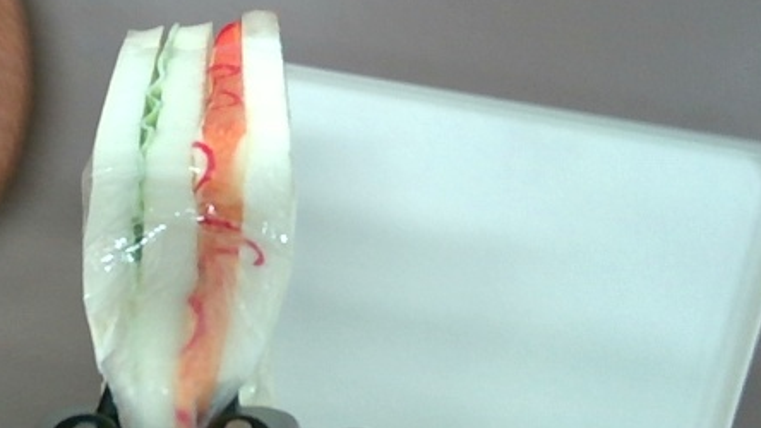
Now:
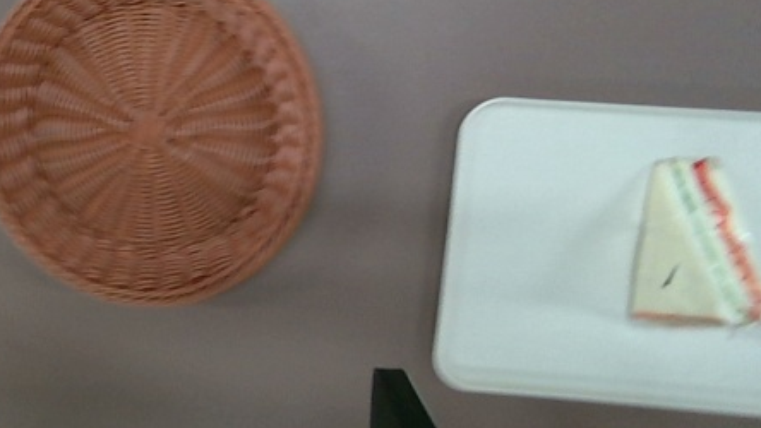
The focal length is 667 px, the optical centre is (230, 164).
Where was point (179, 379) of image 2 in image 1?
out of view
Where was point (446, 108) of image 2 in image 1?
hidden
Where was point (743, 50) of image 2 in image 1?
[588, 37]
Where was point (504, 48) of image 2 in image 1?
[297, 1]
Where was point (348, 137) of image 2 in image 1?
[87, 99]
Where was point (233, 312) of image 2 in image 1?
out of view
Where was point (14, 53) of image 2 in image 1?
out of view
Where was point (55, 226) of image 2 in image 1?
out of view
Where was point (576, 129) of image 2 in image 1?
[381, 117]
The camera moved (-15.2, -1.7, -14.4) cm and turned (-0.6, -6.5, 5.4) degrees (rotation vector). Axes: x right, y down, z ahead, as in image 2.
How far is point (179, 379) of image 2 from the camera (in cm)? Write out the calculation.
Match in image 1: out of view, so can't triangulate
Depth by eye ≈ 63.7 cm
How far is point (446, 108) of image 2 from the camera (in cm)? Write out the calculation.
Match in image 1: hidden, so can't triangulate
Depth by eye ≈ 57.4 cm
